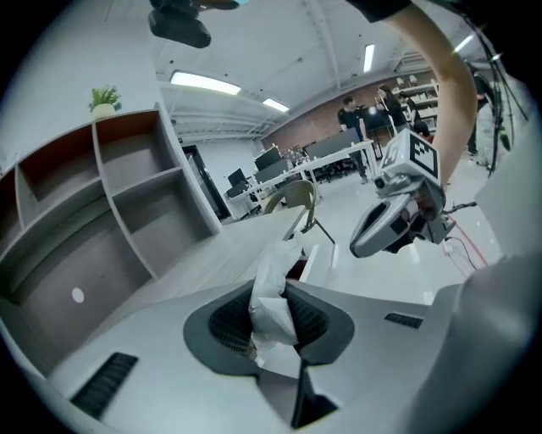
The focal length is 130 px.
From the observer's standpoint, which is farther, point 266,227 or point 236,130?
point 236,130

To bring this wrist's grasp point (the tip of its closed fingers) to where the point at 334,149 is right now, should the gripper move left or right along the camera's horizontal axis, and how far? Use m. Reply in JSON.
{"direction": "right", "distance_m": 0.968}

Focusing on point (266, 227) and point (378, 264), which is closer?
point (266, 227)

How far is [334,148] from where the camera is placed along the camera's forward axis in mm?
1694

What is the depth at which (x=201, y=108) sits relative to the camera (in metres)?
2.099

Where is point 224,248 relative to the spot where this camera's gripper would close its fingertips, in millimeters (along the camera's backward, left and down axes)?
(-161, 110, 19)

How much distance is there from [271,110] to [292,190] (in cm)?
418.2

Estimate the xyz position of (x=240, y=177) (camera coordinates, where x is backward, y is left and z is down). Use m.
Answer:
(-3.157, 0.757, -0.998)

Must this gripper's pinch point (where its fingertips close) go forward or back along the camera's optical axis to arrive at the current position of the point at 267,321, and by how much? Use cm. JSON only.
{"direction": "back", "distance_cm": 3.1}

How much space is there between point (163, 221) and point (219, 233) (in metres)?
0.229

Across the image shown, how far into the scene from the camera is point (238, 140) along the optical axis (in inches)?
172.19

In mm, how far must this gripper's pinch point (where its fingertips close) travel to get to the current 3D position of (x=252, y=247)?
114

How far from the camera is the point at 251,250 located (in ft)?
0.687

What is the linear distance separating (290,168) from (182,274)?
2.396 meters

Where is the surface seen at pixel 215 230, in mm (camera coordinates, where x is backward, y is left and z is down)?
(-457, 206, 55)

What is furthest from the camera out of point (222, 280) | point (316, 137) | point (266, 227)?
point (316, 137)

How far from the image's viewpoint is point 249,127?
13.604 ft

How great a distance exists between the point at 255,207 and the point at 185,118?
128.08 inches

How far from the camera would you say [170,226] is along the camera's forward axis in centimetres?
41.7

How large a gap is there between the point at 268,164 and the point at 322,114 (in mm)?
3685

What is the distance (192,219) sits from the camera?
1.589 ft

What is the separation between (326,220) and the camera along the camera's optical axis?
1.793 metres

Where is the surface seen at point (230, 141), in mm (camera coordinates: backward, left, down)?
(-4110, 1429, -2721)

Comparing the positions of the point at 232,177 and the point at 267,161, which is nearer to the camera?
the point at 267,161

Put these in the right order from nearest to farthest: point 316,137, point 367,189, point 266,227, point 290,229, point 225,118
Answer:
point 290,229
point 266,227
point 367,189
point 225,118
point 316,137

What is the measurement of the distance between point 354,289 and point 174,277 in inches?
42.30

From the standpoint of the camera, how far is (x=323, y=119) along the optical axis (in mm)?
3947
